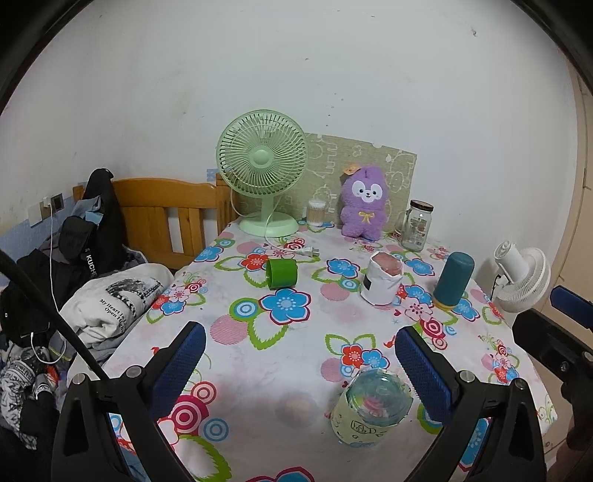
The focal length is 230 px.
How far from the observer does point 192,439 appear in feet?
0.509

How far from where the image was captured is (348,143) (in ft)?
2.044

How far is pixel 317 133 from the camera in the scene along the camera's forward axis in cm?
61.8

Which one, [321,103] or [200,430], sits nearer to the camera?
[200,430]

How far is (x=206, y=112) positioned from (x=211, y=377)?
0.744m

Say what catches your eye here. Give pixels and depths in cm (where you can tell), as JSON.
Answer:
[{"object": "white fan", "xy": [520, 276]}, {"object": "glass jar", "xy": [418, 224]}, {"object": "green fan", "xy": [263, 174], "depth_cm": 48.9}, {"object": "white-wrapped pink cup", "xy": [383, 278], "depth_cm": 35.0}, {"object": "teal bottle", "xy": [453, 280], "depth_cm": 35.1}, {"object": "purple plush", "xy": [365, 202], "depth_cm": 61.0}]

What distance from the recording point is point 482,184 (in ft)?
1.996

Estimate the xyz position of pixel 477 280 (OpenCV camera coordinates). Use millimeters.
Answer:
(800, 99, 784)

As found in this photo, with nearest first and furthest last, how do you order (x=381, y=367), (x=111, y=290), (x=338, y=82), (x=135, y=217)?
(x=381, y=367) → (x=111, y=290) → (x=338, y=82) → (x=135, y=217)

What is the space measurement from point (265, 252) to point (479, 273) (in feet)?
2.970

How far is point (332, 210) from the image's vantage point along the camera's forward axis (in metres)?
0.726

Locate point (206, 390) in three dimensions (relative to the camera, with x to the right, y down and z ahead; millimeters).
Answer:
(-106, 150, 214)

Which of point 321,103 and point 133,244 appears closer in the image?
point 321,103

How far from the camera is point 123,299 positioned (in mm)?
405

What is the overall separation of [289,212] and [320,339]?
0.515m

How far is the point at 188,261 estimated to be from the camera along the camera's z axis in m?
0.824

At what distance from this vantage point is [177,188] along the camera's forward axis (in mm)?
688

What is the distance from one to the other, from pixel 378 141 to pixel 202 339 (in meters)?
0.711
